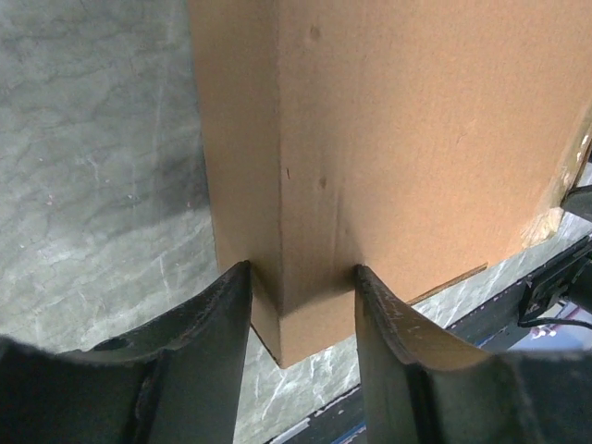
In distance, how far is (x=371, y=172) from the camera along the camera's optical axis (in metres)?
0.12

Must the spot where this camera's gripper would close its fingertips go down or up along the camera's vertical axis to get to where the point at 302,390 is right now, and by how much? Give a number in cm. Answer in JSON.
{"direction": "down", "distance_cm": 10.1}

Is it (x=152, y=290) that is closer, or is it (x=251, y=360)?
(x=251, y=360)

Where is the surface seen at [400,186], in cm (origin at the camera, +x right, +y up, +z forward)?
(3.6, 1.2, 13.5)

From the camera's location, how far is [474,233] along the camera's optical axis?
0.577 ft

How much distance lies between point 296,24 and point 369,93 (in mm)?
29

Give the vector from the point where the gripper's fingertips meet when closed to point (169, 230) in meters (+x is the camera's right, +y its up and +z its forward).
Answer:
(-0.055, 0.015, 0.019)

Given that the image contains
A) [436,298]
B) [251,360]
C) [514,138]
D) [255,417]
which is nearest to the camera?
[251,360]

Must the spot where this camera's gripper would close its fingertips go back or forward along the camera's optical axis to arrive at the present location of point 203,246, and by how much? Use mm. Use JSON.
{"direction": "forward", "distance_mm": 32}

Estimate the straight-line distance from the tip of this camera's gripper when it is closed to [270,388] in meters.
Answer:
0.14

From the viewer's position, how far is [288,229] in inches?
4.64

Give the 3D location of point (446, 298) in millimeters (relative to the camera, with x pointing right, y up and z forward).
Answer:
(128, -65, 332)

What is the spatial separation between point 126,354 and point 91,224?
96 millimetres

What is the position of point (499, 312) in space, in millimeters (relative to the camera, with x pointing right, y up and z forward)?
(217, -96, 411)

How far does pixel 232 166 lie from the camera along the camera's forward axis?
0.14 metres

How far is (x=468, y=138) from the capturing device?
0.465 feet

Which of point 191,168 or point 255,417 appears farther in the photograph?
point 255,417

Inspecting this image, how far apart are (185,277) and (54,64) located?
0.320ft

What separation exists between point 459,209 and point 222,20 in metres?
0.11

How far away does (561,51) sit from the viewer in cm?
14.6

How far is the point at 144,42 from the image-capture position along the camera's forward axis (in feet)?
0.43

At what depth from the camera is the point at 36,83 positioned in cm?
12.3

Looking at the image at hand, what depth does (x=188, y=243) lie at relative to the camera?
17.6cm

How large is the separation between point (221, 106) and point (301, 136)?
0.04m

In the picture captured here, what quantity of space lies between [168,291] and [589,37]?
8.09 inches

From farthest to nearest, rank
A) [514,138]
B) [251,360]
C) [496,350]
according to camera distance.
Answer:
[496,350]
[514,138]
[251,360]

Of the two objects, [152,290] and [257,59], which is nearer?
[257,59]
